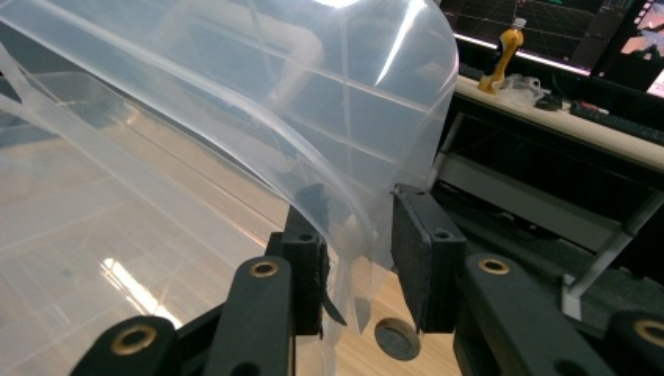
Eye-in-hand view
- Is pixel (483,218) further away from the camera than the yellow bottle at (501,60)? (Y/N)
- Y.
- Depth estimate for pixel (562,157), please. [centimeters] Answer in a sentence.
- Pixel (562,157) is at a depth of 156.2cm.
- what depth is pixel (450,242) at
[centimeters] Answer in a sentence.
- From the lens, pixel (450,242) is about 7.5cm away.
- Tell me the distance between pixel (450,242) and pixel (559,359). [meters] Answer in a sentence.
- Pixel (450,242) and pixel (559,359) sit about 0.030m from each other.
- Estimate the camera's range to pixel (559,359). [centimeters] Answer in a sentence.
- From the viewpoint of this photo, pixel (559,359) is 4.9cm away.
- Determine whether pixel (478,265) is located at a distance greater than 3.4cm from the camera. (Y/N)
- Y.
